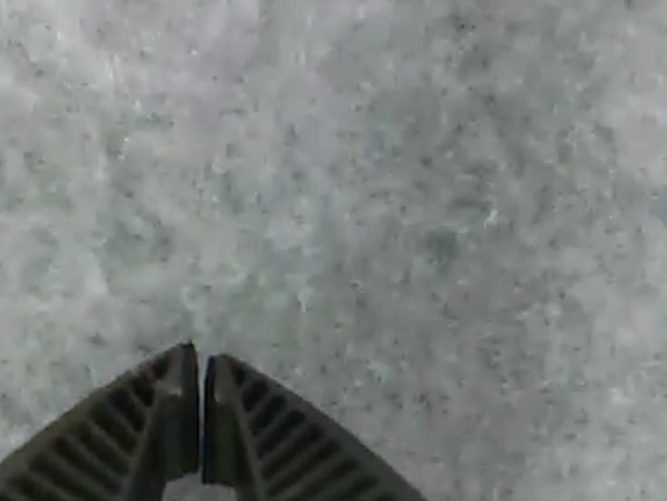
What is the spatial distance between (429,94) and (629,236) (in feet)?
0.158

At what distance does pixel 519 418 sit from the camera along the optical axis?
15.9 cm

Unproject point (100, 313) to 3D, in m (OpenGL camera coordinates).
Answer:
(-0.041, -0.011, -0.140)

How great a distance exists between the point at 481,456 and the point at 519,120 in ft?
0.211

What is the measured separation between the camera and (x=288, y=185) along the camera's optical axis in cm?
15.1

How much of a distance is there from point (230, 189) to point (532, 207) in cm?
5.9

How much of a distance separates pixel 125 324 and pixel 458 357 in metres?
0.062

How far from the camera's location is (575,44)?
0.554 ft

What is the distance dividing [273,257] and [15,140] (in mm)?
50

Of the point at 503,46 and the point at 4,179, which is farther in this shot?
the point at 503,46

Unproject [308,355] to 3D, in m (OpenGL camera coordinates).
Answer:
(-0.005, -0.019, -0.149)

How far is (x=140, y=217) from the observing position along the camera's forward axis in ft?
0.469

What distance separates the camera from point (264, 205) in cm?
14.9

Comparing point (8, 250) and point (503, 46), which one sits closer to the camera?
point (8, 250)

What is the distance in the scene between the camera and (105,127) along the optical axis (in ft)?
0.468

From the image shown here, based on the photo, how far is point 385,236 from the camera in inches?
6.10

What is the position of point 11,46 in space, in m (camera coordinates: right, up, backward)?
(-0.057, 0.036, -0.140)

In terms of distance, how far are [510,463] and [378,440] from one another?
26mm

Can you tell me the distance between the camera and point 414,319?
155mm

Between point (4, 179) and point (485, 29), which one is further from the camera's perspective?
point (485, 29)

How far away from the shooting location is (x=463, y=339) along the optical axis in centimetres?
15.7
